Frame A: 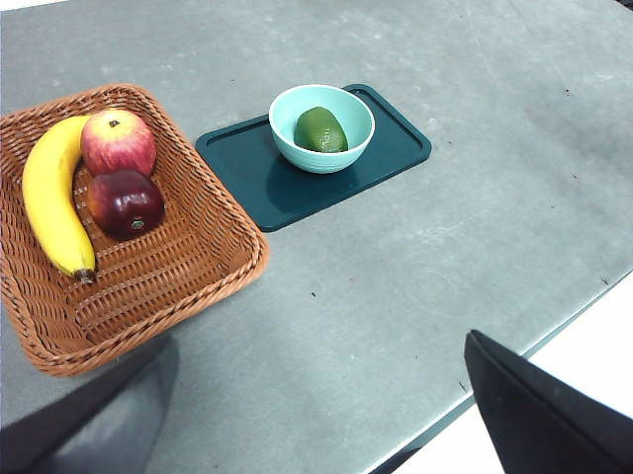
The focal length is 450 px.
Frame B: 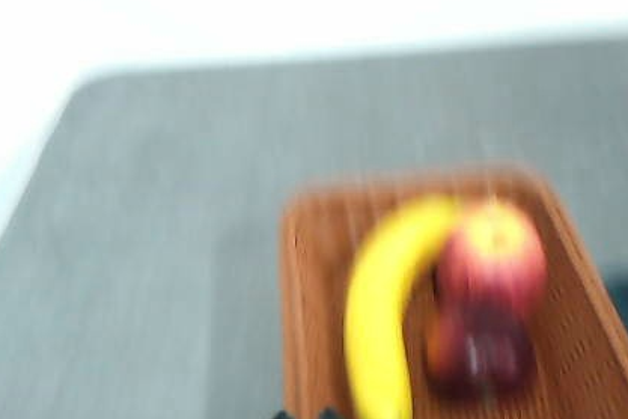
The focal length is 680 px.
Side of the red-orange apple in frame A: left.
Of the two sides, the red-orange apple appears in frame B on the right.
